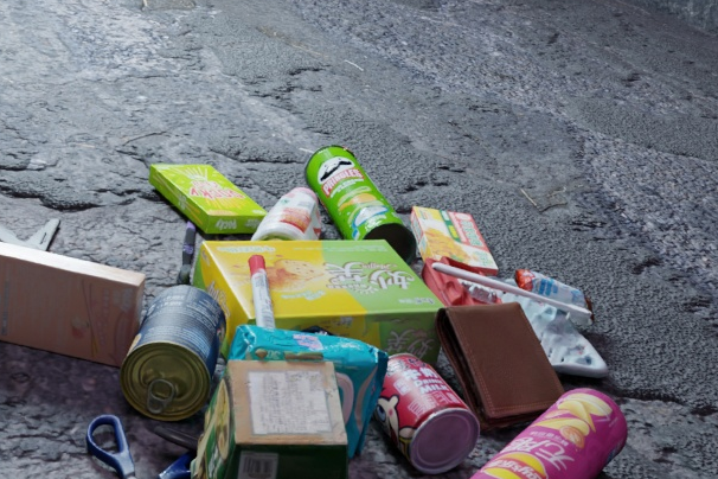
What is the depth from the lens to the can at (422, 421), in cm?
92.3
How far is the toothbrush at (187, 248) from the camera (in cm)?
119.2
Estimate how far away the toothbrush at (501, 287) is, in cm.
114.4
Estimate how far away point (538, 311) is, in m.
1.128
